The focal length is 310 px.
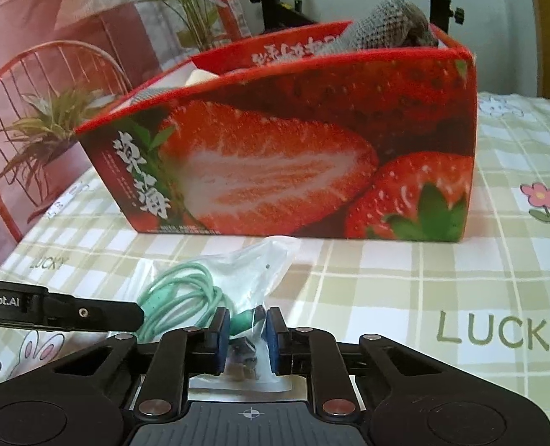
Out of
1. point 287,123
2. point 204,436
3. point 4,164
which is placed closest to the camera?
point 204,436

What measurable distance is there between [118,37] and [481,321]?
2.747 ft

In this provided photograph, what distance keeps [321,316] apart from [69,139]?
0.654 meters

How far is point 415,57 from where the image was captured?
4.99 inches

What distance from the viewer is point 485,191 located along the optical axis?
0.222m

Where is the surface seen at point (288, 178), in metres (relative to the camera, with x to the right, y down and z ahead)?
(0.009, -0.029, 0.204)

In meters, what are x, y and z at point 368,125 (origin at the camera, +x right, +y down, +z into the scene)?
(0.052, -0.054, 0.161)

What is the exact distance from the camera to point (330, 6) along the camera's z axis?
1.070 meters

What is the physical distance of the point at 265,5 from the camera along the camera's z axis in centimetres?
94.1

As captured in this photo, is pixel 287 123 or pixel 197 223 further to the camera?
pixel 197 223

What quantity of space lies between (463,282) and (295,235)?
5.03 inches

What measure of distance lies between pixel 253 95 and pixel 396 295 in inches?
5.74

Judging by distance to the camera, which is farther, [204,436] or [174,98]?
[174,98]

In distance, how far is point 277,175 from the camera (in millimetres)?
204

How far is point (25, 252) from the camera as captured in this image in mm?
379

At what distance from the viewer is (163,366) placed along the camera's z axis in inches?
2.67

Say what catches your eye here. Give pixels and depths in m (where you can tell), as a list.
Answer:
- cable (178, 297)
- box (283, 171): 0.201 m
- bag (245, 280): 0.174 m

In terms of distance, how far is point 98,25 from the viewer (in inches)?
21.28
